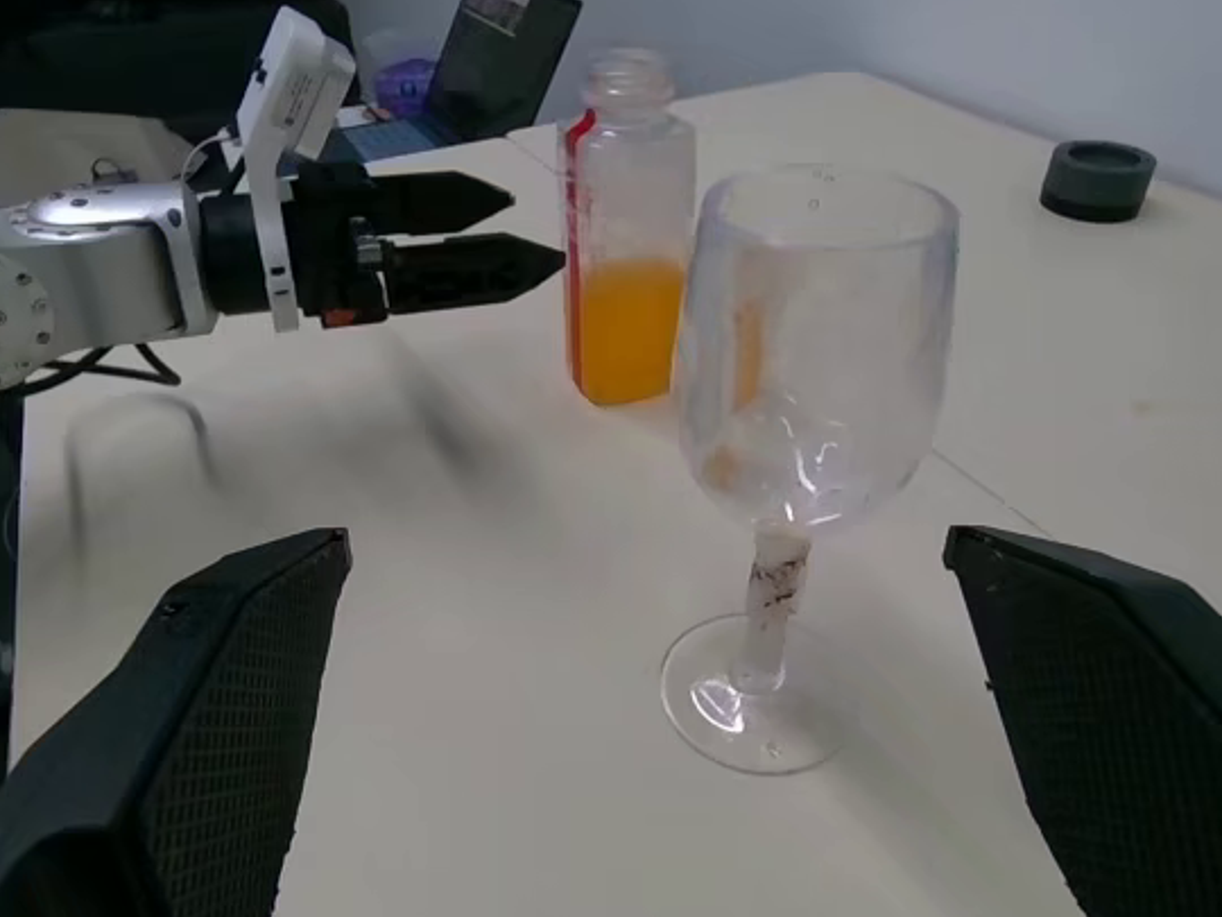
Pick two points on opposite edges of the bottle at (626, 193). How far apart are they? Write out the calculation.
True size ≈ 15.9 cm
Endpoints: (626, 50), (626, 401)
Size in the image = 401 - 50 = 351 px
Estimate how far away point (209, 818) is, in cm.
6.5
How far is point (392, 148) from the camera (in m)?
1.104
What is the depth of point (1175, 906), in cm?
6.6
